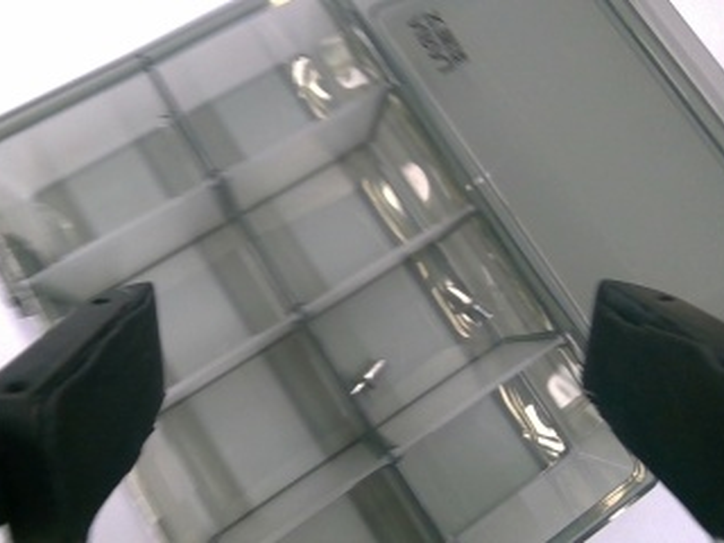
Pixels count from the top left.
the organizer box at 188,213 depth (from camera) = 15 cm.
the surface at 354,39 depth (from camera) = 17 cm.
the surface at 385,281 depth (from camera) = 19 cm.
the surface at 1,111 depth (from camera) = 18 cm.
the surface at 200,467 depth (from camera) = 17 cm.
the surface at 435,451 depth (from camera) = 18 cm.
